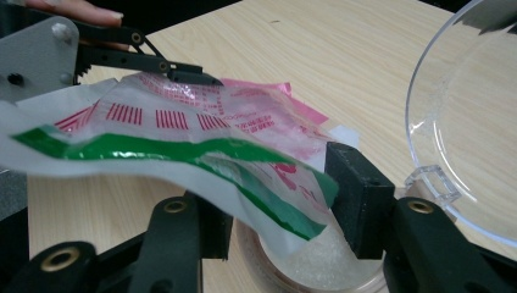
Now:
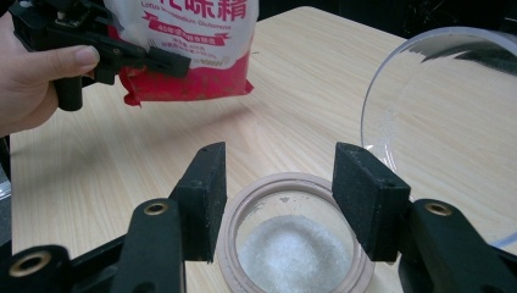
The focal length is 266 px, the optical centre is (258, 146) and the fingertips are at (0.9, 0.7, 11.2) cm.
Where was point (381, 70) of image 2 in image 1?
[435, 40]
